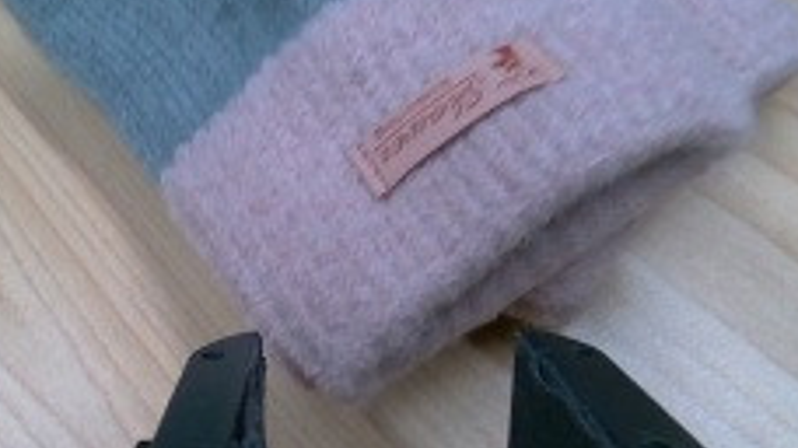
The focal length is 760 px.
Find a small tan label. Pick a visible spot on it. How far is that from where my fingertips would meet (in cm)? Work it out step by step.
Where the fingertips would meet: pixel (384, 383), depth ≈ 11.2 cm
Small tan label: pixel (512, 68), depth ≈ 11.4 cm
Forward = object depth - fingertip depth = 11.4 - 11.2 = 0.2 cm
Right of the fingertips ≈ 1.9 cm
Down from the fingertips ≈ -4.7 cm
Distance = √(forward² + right² + down²) = √(0.2² + 1.9² + (-4.7)²) = 5.1 cm
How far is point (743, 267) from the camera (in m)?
0.140
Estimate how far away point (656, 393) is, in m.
0.133
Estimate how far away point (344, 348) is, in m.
0.114
